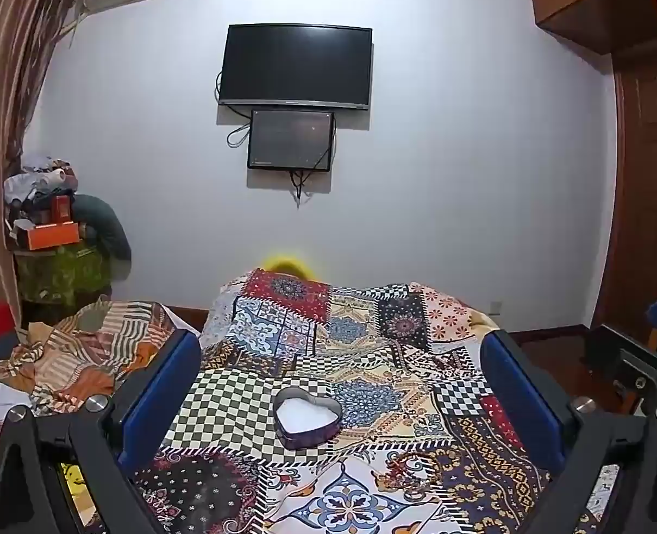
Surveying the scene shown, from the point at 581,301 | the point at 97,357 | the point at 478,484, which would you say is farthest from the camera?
the point at 581,301

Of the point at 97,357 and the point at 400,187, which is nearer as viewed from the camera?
the point at 97,357

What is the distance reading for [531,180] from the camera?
64.05 inches

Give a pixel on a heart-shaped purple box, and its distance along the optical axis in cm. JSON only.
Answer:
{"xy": [308, 420], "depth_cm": 44.1}

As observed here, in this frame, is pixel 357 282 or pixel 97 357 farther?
pixel 357 282

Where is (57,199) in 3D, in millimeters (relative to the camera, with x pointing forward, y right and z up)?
(1146, -1264, 277)

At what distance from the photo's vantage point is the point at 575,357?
1670 mm

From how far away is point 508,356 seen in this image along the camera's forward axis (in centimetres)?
9.3

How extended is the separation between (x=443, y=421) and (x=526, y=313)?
180.3 cm

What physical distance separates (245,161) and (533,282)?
71.78 inches

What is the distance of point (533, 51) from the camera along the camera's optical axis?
1416 mm

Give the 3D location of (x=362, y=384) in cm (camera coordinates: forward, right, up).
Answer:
(55.3, 5.7, -20.5)

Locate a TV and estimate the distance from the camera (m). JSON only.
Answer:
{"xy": [296, 67], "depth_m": 1.386}

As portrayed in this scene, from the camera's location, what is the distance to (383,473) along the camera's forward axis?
0.338 m

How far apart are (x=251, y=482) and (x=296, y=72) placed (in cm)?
158.8

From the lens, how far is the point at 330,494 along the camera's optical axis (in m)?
0.302

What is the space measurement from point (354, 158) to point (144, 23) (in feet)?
4.908

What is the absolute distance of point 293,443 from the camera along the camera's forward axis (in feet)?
1.328

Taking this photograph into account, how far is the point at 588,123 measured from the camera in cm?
153.0

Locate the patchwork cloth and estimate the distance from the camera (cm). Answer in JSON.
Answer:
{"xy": [350, 513], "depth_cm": 27.0}
